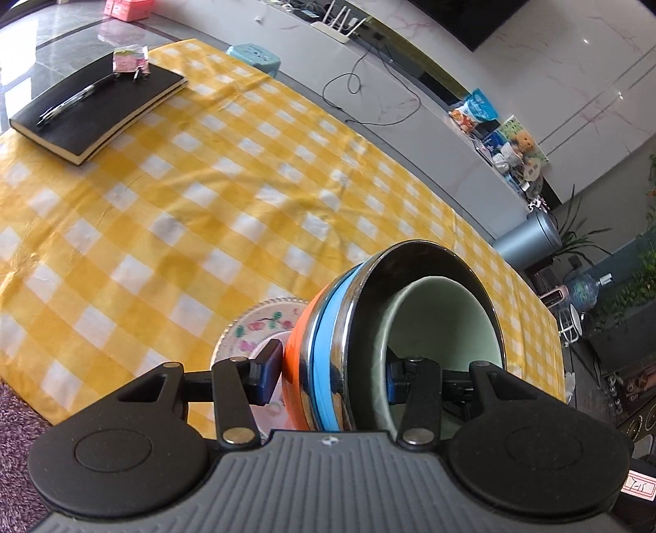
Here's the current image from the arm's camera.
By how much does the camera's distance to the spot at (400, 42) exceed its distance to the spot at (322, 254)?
0.92m
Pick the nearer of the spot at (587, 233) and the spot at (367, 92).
The spot at (367, 92)
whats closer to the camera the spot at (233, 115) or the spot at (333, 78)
The spot at (233, 115)
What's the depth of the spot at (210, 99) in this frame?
0.35m
